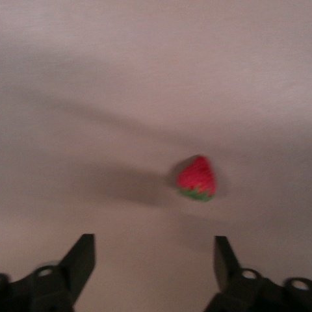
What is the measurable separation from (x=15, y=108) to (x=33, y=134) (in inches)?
0.97

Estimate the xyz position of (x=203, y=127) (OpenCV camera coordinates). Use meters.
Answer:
(0.039, -0.023, 0.204)

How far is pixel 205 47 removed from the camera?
18.7 centimetres

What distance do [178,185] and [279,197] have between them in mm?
94

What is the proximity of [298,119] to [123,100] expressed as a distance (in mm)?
142

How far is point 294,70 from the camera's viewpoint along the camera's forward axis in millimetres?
188

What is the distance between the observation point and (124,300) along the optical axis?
0.836 ft

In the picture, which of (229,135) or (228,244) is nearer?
(228,244)

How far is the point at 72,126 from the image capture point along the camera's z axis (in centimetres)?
20.9

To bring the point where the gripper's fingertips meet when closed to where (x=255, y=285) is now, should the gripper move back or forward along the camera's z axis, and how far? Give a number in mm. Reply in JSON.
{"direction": "back", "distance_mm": 64}

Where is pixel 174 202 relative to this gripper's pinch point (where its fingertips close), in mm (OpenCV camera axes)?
(17, -23, 59)

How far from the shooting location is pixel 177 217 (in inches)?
8.94

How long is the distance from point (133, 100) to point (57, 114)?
0.063 metres

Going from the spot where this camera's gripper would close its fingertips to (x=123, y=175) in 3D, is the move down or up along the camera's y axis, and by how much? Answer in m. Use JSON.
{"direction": "up", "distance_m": 0.047}

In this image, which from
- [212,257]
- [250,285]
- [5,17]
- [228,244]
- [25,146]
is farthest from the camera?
[212,257]

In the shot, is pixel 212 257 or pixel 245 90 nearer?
pixel 245 90

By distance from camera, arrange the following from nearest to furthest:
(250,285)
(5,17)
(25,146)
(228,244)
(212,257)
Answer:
(250,285)
(228,244)
(5,17)
(25,146)
(212,257)

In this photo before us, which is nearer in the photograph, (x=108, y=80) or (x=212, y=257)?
(x=108, y=80)

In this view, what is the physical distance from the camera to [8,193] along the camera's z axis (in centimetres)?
22.8

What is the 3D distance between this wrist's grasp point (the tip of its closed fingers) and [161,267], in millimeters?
90

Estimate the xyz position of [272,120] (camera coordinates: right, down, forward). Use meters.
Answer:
(0.095, -0.029, 0.199)

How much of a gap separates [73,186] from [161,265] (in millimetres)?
112

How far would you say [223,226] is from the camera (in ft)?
0.745

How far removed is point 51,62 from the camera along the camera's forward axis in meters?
0.196

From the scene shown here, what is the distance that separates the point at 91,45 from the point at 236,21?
0.108 m

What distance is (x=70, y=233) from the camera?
237 millimetres

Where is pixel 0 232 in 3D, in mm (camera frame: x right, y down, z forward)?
(-144, 71, 240)
